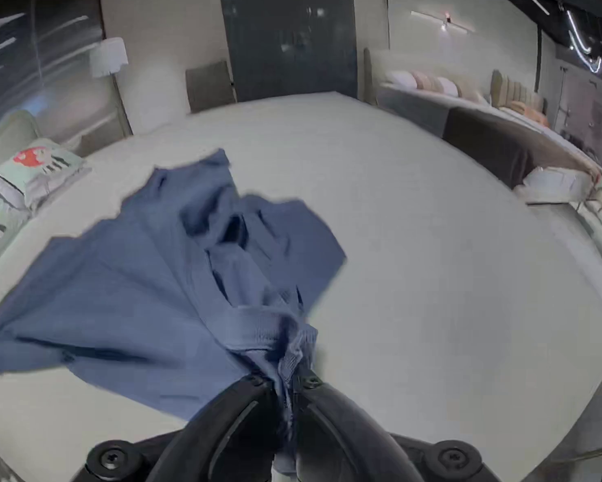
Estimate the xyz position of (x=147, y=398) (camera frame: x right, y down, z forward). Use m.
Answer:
(-0.116, 0.116, 0.121)

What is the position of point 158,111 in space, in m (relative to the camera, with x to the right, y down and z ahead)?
(-1.596, -1.534, 2.074)

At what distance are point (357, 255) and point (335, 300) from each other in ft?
0.18

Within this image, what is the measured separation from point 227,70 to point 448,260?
2117 mm

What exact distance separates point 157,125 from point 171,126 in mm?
1839

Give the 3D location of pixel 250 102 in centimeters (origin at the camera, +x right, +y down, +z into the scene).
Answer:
(-25.9, -74.5, 108.6)

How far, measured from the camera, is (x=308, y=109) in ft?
2.54

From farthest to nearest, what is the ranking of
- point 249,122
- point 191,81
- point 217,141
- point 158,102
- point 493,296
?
point 158,102
point 191,81
point 249,122
point 217,141
point 493,296

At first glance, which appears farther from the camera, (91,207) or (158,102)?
(158,102)

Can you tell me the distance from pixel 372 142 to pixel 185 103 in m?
2.58

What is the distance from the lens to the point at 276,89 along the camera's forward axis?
7.688ft

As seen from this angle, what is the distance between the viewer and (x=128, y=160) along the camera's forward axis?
59.4 centimetres

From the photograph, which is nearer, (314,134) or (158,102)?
(314,134)

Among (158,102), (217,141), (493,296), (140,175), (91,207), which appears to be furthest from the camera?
(158,102)

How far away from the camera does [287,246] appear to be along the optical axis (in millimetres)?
231

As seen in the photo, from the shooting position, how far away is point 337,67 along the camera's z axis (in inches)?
89.17

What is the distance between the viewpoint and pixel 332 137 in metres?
0.49

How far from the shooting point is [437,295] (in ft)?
0.59

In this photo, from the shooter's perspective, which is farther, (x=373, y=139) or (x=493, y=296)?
(x=373, y=139)

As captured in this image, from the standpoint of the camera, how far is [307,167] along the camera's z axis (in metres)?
0.37

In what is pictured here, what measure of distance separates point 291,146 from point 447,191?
30.2 cm

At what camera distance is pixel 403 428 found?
10.8 centimetres

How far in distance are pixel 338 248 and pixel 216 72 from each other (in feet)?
6.80
